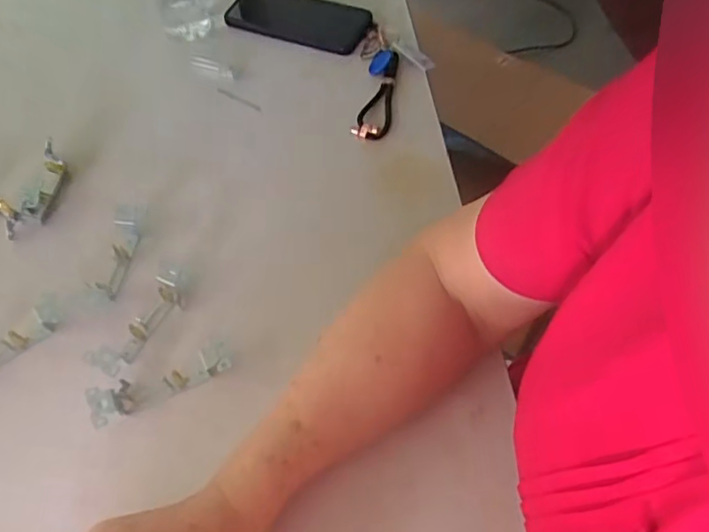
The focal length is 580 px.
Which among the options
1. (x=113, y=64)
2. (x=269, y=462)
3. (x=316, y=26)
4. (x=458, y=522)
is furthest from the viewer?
(x=316, y=26)

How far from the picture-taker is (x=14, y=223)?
52.6 cm

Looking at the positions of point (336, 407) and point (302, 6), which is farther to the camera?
point (302, 6)

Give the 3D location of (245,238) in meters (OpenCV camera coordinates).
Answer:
(-0.105, -0.027, 0.554)

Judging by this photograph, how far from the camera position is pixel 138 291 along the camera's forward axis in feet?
1.61

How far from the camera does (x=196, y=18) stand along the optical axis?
2.279ft

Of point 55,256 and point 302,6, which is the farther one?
point 302,6

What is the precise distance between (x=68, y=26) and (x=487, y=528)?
63.1 centimetres

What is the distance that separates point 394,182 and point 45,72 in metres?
0.40

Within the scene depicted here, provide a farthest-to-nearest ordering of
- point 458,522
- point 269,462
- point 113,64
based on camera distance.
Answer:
point 113,64, point 458,522, point 269,462

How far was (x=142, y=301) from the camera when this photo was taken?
48.5cm

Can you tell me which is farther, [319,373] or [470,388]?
[470,388]

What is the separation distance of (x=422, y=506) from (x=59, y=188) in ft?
1.47

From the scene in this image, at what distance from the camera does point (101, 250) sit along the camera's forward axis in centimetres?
50.9

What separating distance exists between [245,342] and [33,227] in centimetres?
23.8

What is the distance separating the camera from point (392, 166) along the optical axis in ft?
1.89

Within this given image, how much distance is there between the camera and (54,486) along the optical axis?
417 mm

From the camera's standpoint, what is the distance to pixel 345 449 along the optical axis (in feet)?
1.29

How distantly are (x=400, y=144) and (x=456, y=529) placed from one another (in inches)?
14.23

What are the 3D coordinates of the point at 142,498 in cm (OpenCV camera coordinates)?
(-15.0, 16.6, 40.9)

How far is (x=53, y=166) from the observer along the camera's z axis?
1.827 feet

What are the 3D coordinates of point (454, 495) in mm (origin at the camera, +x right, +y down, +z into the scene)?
(71, 163, 408)

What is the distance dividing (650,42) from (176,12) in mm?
1747
